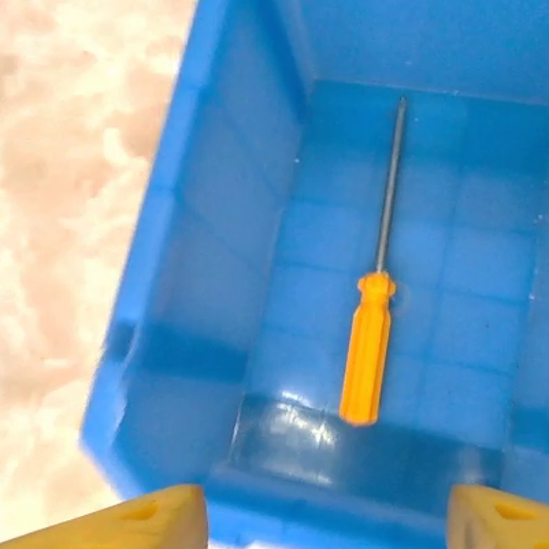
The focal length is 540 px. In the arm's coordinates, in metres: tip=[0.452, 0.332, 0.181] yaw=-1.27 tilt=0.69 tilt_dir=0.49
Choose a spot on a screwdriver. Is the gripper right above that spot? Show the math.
Screwdriver: at (371, 322)
Going straight down, the gripper lands at: (378, 460)
Gap right in the image ~ -0.001 m
Gap up in the image ~ 0.061 m
Image right, in the arm's axes = (cos(yaw), sin(yaw)) = (cos(-1.27), sin(-1.27)) = (0.296, -0.955)
Image up, in the arm's axes = (-sin(yaw), cos(yaw)) = (0.955, 0.296)
Move = gap right * image right + gap up * image up = -0.001 * (0.296, -0.955) + 0.061 * (0.955, 0.296) = (0.058, 0.019) m
New position = tip + move = (0.452, 0.332) + (0.058, 0.019) = (0.510, 0.351) m
Length of the move = sqrt(0.058**2 + 0.019**2) = 0.061 m
Lined up (within 0.02 m)? 0.061 >= 0.02, so no
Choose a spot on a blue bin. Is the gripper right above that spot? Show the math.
Blue bin: at (545, 82)
Going straight down, the gripper lands at: (378, 460)
Gap right in the image ~ 0.084 m
Gap up in the image ~ 0.172 m
Image right, in the arm's axes = (cos(yaw), sin(yaw)) = (cos(-1.27), sin(-1.27)) = (0.296, -0.955)
Image up, in the arm's axes = (-sin(yaw), cos(yaw)) = (0.955, 0.296)
Move = gap right * image right + gap up * image up = 0.084 * (0.296, -0.955) + 0.172 * (0.955, 0.296) = (0.189, -0.029) m
New position = tip + move = (0.452, 0.332) + (0.189, -0.029) = (0.641, 0.303) m
Length of the move = sqrt(0.189**2 + (-0.029)**2) = 0.191 m
Lined up (within 0.02 m)? 0.191 >= 0.02, so no
